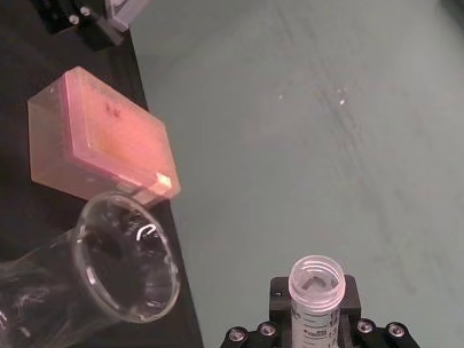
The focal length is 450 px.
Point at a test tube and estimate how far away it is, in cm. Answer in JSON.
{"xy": [315, 277], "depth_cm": 14.7}
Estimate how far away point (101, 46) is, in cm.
25.9
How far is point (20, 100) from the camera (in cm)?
35.7
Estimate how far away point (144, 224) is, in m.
0.16
